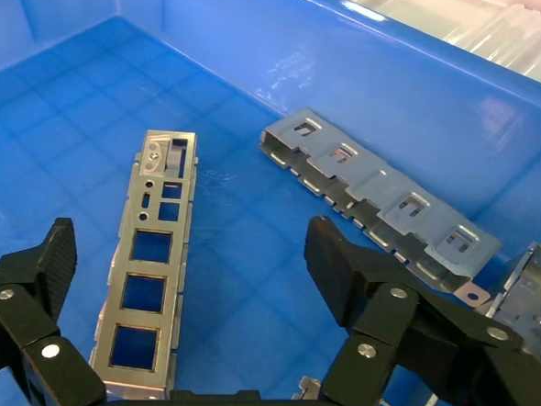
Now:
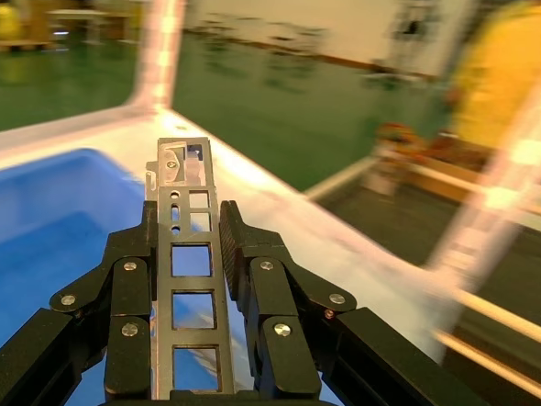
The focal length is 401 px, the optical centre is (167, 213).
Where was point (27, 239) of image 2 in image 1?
[47, 67]
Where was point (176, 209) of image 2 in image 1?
moved
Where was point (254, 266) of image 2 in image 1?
on the gripper
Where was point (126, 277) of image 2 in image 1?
on the gripper
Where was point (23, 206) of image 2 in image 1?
[30, 18]
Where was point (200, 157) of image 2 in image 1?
moved
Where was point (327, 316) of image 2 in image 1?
on the gripper
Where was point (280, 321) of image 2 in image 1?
on the gripper
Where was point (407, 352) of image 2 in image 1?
on the gripper
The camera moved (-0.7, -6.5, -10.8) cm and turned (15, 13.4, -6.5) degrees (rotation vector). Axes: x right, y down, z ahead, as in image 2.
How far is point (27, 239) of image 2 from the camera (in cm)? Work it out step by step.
Same point in image 1: (47, 67)
Lens distortion: small
Without the rotation = (47, 67) rotated by (-15, -13.4, 6.5) degrees = (-40, 152)
Shift in y = 152 − 239 = -87 px
Pixels from centre = 152 − 213 = -61 px
Depth = (focal length × move down − pixels from centre × move ahead) / shift = (401 × (-6.5) − (-61) × (-10.8)) / (-87) = (-2606.5 − 658.8) / (-87) = -3265.3 / (-87) = 37.5 cm
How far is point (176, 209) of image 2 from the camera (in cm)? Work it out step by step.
Same point in image 1: it moved, so can't triangulate
Depth ≈ 16.5 cm
